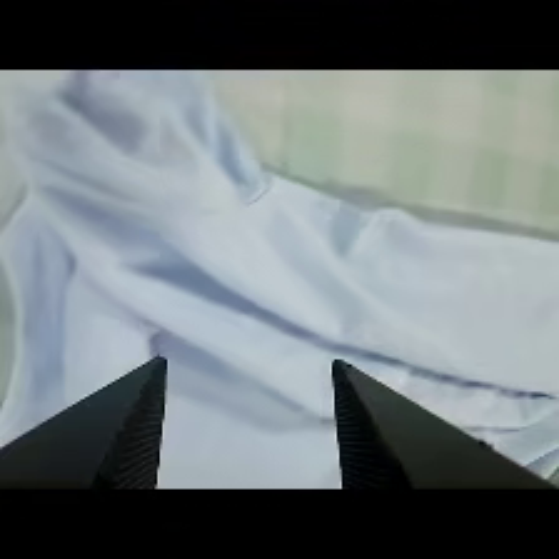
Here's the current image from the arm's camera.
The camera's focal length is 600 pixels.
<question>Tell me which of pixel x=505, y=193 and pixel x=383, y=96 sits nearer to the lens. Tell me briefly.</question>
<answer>The closer one is pixel x=383, y=96.</answer>
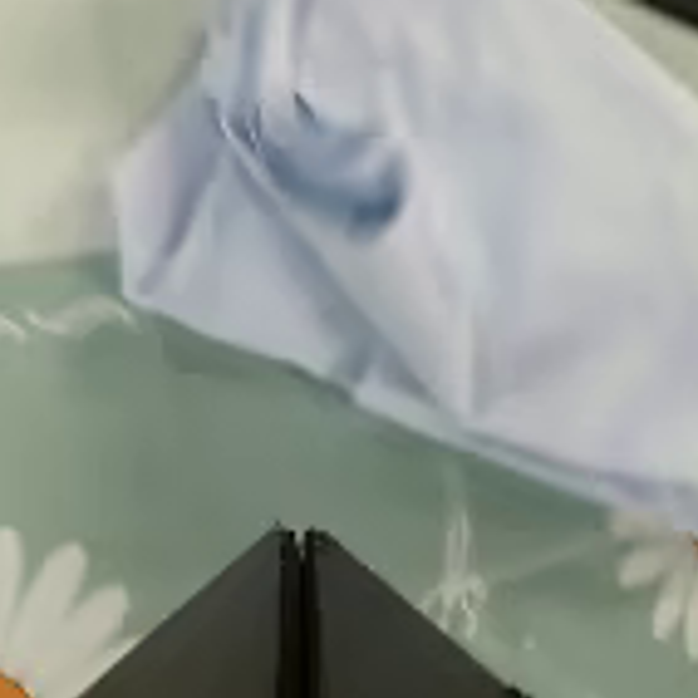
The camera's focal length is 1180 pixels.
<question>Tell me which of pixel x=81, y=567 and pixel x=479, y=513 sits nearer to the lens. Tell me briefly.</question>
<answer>The closer one is pixel x=81, y=567.</answer>
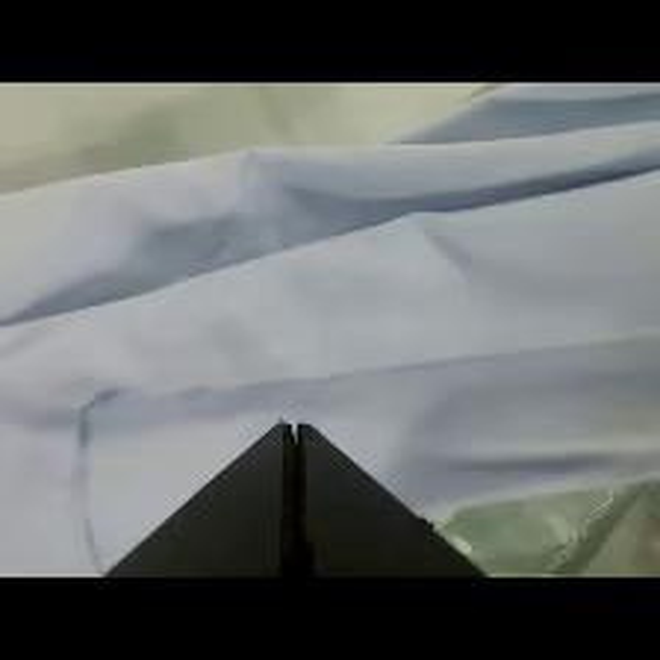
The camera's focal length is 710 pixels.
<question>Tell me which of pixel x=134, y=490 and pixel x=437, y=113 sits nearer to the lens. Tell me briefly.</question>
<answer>The closer one is pixel x=134, y=490.</answer>
